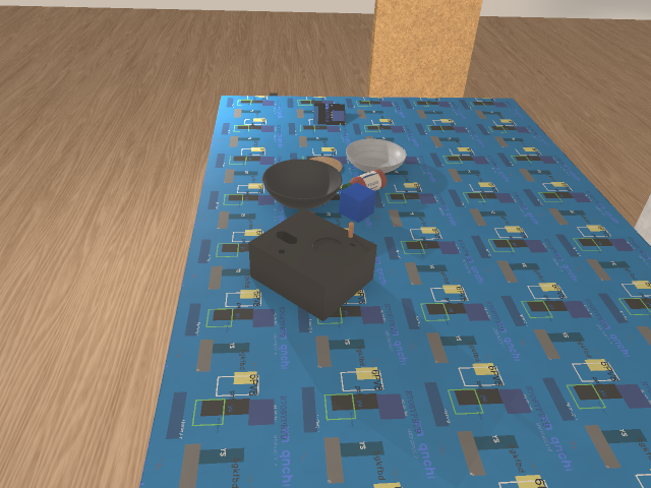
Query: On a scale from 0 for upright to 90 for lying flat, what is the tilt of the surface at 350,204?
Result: 0°
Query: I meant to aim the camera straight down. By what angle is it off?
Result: 53°
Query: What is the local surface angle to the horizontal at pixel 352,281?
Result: 90°
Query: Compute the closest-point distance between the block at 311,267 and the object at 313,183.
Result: 68 mm
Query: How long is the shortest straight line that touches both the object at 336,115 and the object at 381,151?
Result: 173 mm
